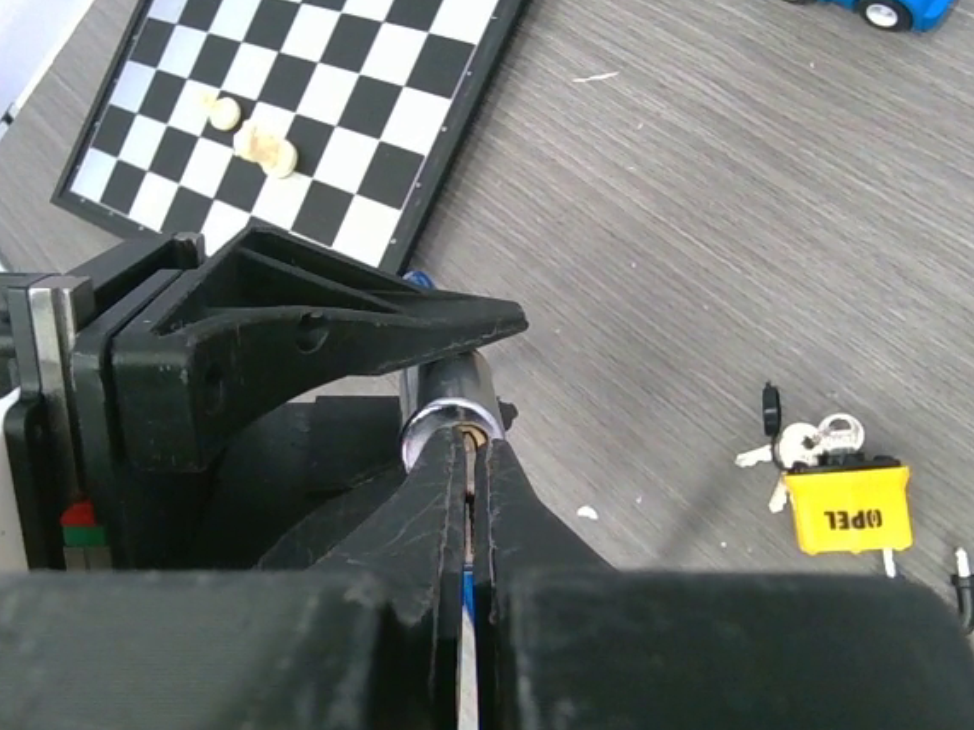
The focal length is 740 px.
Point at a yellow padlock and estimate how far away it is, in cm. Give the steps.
Pixel: (846, 498)
Edges: (794, 511), (906, 505)
Size in pixels = √((906 − 794)² + (511 − 505)²) = 112 px
Real size ≈ 4.4 cm
Depth = focal length × real size / size in pixels = 740 × 4.4 / 112 = 29.1 cm
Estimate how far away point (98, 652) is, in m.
0.032
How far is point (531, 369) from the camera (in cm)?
40.3
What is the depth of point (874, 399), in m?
0.335
